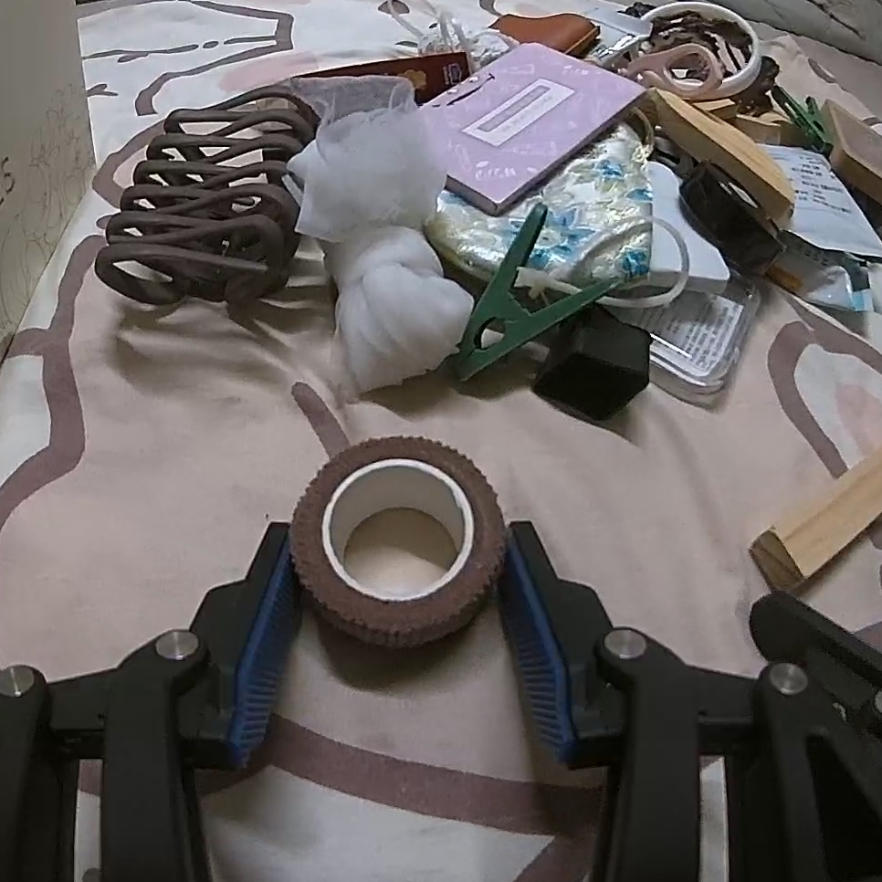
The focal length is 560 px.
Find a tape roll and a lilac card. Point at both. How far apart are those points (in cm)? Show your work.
Tape roll: pixel (424, 477), depth ≈ 11.5 cm
Lilac card: pixel (525, 113), depth ≈ 19.1 cm
Gap across the image ≈ 13.2 cm
Depth gap = 19.1 - 11.5 = 7.6 cm
Total distance = sqrt(gap across the image^2 + depth gap^2) = sqrt(13.2^2 + 7.6^2) = 15.2 cm
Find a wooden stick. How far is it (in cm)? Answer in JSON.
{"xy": [834, 518], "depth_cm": 11.8}
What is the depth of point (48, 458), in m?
0.137
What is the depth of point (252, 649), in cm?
8.0
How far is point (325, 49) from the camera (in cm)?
32.4
